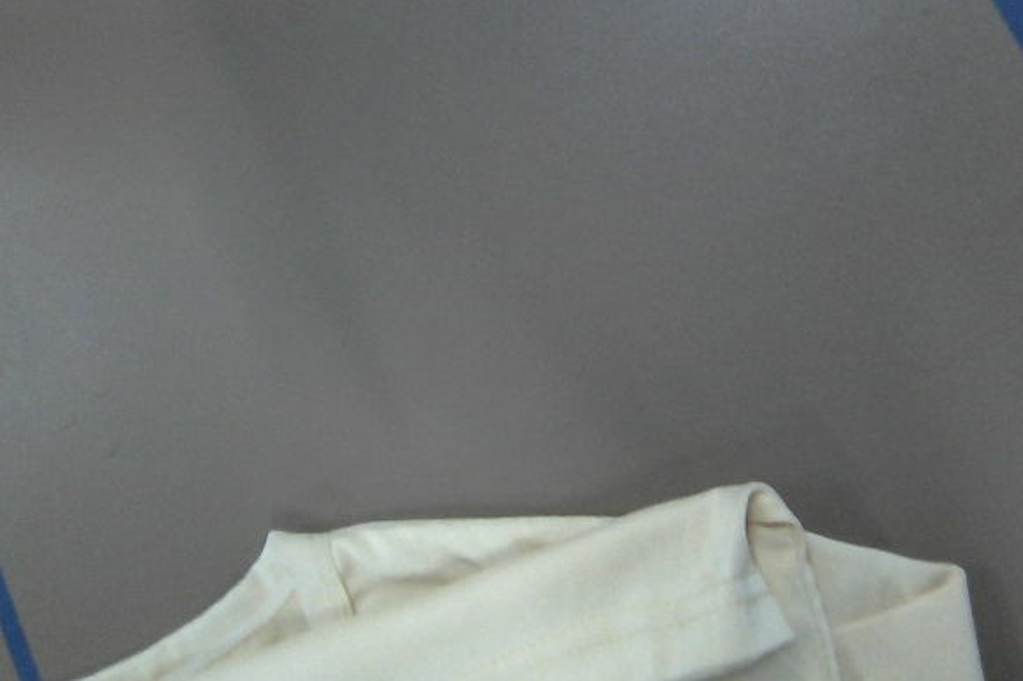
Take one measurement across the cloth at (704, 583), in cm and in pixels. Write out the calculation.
Actual size ≈ 22.3 cm
Edge pixels: (238, 583), (965, 583)
Apparent size = 965 - 238 = 727 px
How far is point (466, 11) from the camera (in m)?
0.26
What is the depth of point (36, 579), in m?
0.30
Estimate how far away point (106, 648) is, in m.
0.29
